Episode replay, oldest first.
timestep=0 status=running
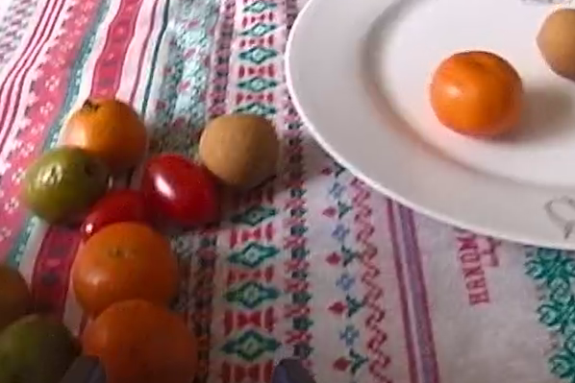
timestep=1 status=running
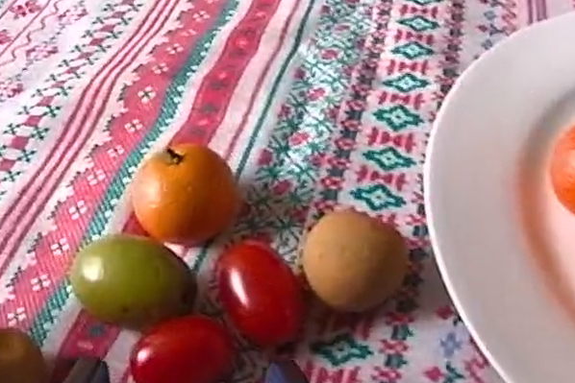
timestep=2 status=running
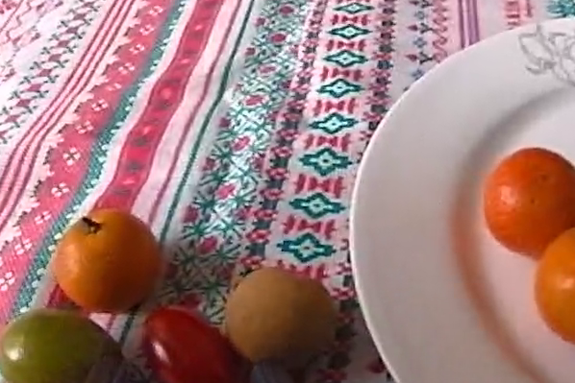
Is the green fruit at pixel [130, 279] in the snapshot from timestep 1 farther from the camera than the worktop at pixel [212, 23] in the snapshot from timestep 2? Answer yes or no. no
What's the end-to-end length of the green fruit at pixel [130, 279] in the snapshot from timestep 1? ~1.4 inches
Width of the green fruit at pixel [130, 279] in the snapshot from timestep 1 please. ~1.0 inches
